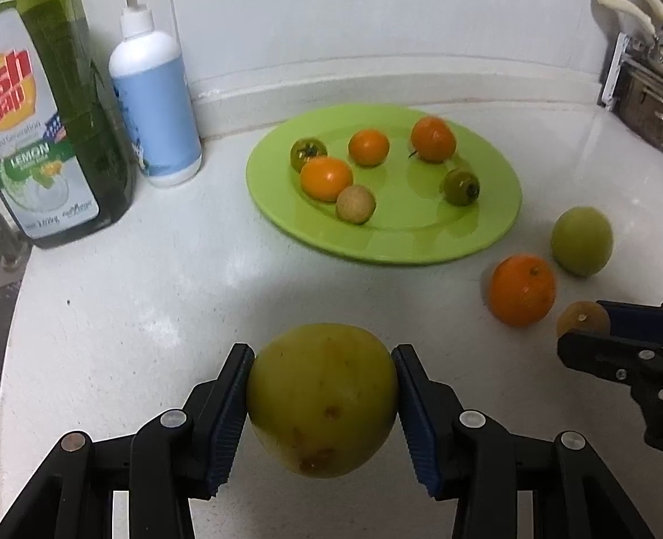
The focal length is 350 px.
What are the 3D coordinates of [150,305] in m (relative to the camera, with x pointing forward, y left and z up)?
(0.200, 0.113, -0.023)

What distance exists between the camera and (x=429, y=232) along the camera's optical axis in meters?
0.226

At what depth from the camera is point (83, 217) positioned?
227 mm

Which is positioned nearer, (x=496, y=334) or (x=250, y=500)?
(x=250, y=500)

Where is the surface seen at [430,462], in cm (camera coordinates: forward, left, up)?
(7.1, -2.3, -4.5)

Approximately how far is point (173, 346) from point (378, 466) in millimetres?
126

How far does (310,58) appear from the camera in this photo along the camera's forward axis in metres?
0.327

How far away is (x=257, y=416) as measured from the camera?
3.73 inches

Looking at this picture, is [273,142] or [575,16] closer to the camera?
[273,142]

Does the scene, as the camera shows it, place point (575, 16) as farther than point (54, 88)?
Yes

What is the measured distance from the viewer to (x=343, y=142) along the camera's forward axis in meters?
0.311

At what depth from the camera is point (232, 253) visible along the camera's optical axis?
22.9 centimetres

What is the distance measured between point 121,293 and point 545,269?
264 mm

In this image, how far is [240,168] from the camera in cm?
30.0

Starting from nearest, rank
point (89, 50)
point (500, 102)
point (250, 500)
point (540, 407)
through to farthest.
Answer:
point (250, 500), point (540, 407), point (89, 50), point (500, 102)

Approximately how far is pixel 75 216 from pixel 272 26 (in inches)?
10.04

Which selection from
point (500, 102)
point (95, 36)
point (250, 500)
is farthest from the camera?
point (500, 102)

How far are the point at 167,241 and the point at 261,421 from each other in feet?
0.616

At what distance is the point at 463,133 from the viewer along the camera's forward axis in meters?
0.307

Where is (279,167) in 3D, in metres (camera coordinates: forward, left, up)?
(0.269, 0.041, 0.080)

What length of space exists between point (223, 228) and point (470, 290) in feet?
0.571

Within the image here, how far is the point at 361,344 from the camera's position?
0.325 ft

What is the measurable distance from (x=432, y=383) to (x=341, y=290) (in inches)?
4.69
